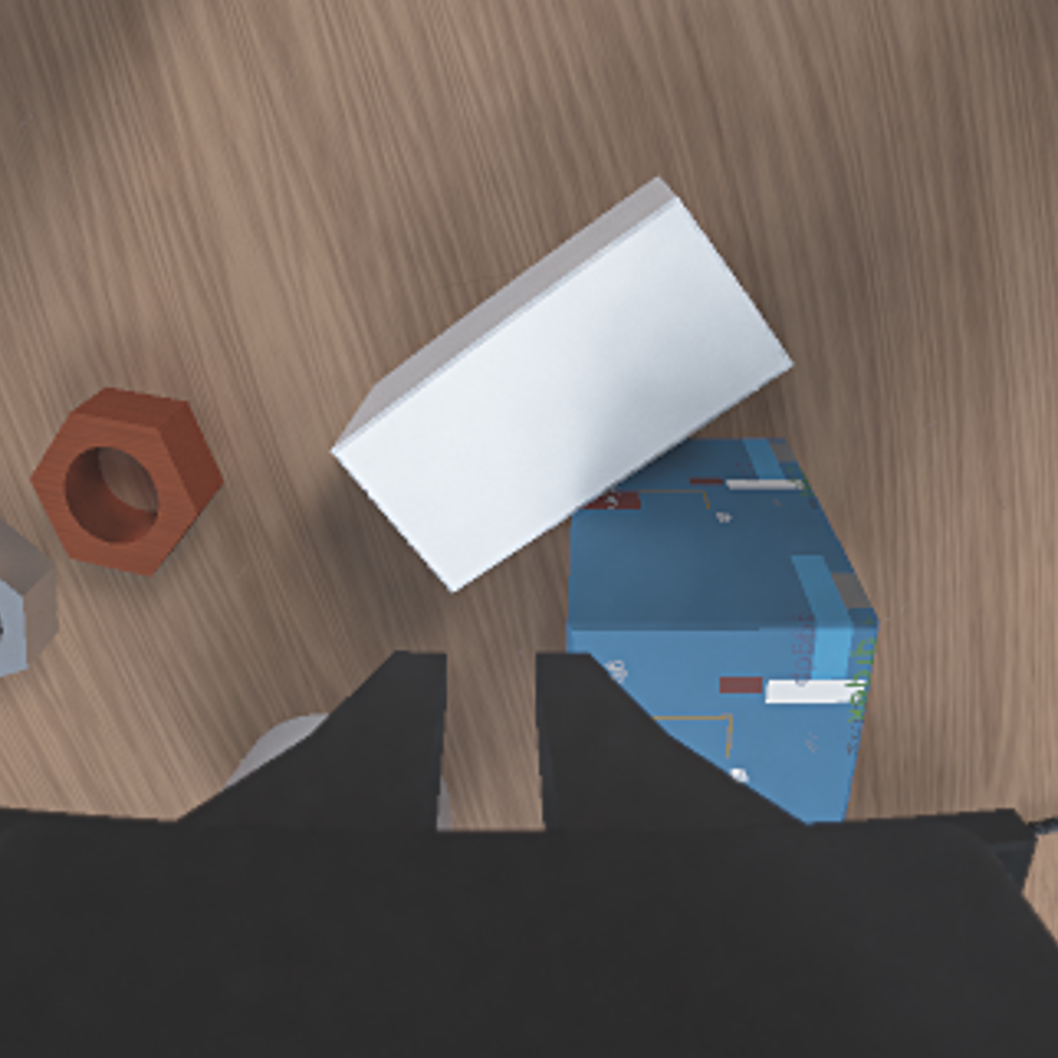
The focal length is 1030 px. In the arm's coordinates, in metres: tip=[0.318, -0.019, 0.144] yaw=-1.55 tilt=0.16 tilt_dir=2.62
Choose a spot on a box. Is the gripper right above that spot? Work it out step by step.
Box: at (731, 616)
Where the gripper would land: (521, 483)
Offset right in the image ≈ 0.036 m
Offset up in the image ≈ -0.006 m
Image right, in the arm's axes = (cos(yaw), sin(yaw)) = (cos(-1.55), sin(-1.55)) = (0.021, -1.000)
Image up, in the arm's axes = (-sin(yaw), cos(yaw)) = (1.000, 0.021)
Move = offset right · image right + offset up · image up = 0.036 · (0.021, -1.000) + (-0.006) · (1.000, 0.021) = (-0.005, -0.036) m
New position = tip + move = (0.318, -0.019) + (-0.005, -0.036) = (0.313, -0.055) m
Length of the move = √((-0.005)² + (-0.036)²) = 0.036 m
Lined up (within 0.02 m)? 0.036 ≥ 0.02, so no
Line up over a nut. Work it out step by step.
Nut: at (100, 507)
Where the gripper would land: (521, 483)
Offset right in the image ≈ -0.107 m
Offset up in the image ≈ -0.025 m
Image right, in the arm's axes = (cos(yaw), sin(yaw)) = (cos(-1.55), sin(-1.55)) = (0.021, -1.000)
Image up, in the arm's axes = (-sin(yaw), cos(yaw)) = (1.000, 0.021)
Move = offset right · image right + offset up · image up = -0.107 · (0.021, -1.000) + (-0.025) · (1.000, 0.021) = (-0.027, 0.106) m
New position = tip + move = (0.318, -0.019) + (-0.027, 0.106) = (0.291, 0.087) m
Length of the move = √((-0.027)² + 0.106²) = 0.109 m
Already lined up (within 0.02 m)? 0.109 ≥ 0.02, so no
